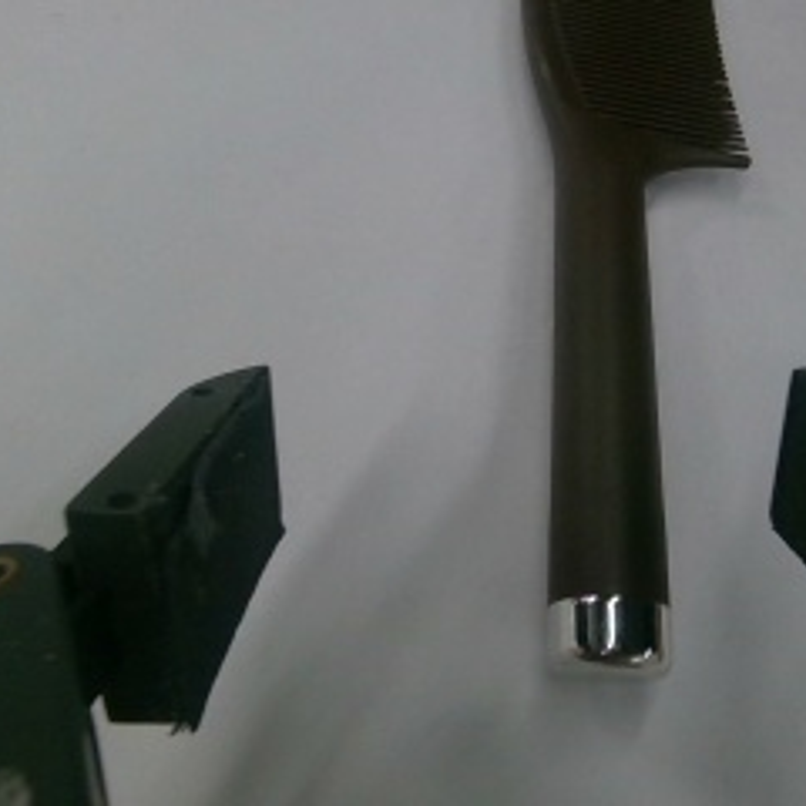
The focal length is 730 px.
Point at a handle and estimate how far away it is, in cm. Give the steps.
Location: (609, 518)
Edge pixels: (555, 406), (653, 406)
Size in the image = 653 - 555 = 98 px
Actual size ≈ 1.7 cm
Distance from the camera = focal length × actual size / size in the image = 730 × 1.7 / 98 = 12.7 cm
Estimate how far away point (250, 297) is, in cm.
15.0
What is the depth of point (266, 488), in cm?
9.3
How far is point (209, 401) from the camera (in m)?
0.085
